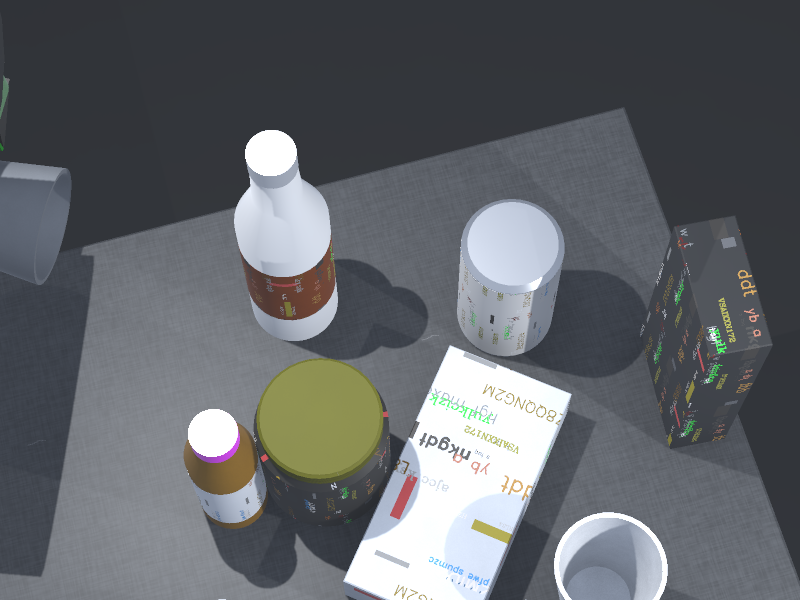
<question>Distance, the box seen at (704, 331) to the can seen at (509, 276)?
a: 7.3 cm b: 3.8 cm c: 13.9 cm</question>
<answer>c</answer>
<question>dist the jar seen at (323, 442) to the point at (145, 15)?
a: 120.5 cm b: 196.1 cm</question>
<answer>a</answer>
<question>Tell me how far into the scene the can seen at (509, 276) sits, measured from the camera.
a: 115.1 cm b: 56.6 cm</question>
<answer>a</answer>
<question>For this image, determine the depth of the point at (145, 15).
a: 340.5 cm b: 144.7 cm c: 221.9 cm</question>
<answer>c</answer>
<question>I'd like the distance from the camera to the jar seen at (323, 442).
a: 229.7 cm b: 112.6 cm</question>
<answer>b</answer>
<question>Is the gap between the camera and the box seen at (704, 331) smaller than 200 cm?
a: Yes b: No</question>
<answer>a</answer>
